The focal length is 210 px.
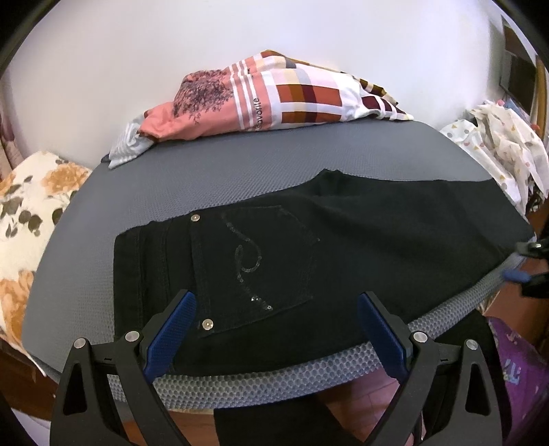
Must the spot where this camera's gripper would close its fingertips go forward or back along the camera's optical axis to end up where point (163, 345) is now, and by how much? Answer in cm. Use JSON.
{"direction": "back", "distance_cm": 5.9}

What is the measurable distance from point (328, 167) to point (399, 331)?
1.063ft

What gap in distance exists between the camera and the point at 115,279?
0.171 metres

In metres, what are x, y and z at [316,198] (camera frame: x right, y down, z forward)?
(0.053, -0.042, 0.261)

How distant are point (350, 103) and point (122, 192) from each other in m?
0.593

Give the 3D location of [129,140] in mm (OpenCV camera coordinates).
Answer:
(-391, -246, 427)

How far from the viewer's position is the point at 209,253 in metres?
0.199

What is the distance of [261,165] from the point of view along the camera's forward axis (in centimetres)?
36.5

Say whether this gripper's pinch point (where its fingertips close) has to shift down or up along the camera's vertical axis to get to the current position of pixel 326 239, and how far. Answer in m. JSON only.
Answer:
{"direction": "up", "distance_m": 0.027}

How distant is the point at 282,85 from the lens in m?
0.406

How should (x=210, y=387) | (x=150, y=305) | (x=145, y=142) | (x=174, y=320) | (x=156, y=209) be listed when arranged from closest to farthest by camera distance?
(x=174, y=320), (x=210, y=387), (x=150, y=305), (x=156, y=209), (x=145, y=142)

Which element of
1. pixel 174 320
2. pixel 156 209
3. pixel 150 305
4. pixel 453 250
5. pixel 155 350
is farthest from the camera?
pixel 156 209

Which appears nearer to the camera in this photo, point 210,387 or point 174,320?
point 174,320

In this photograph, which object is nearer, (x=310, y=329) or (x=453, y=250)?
(x=310, y=329)

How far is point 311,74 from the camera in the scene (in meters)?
0.421

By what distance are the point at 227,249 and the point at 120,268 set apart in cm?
12.2

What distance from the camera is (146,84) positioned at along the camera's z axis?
1.411ft

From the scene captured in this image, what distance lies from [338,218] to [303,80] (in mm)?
393

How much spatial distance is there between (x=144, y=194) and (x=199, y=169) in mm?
116

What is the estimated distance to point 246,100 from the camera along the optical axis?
0.407 metres

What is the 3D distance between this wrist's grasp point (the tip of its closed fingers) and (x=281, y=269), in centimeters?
6.7

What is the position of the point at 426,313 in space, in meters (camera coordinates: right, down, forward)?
(0.161, 0.086, 0.170)

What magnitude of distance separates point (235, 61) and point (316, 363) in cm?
69.9

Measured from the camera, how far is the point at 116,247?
18.9 centimetres

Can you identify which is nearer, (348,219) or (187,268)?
(187,268)

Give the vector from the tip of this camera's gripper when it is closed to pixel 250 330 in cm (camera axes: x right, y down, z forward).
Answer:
(-2.0, 4.7, 3.2)

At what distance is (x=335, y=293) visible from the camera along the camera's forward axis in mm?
184
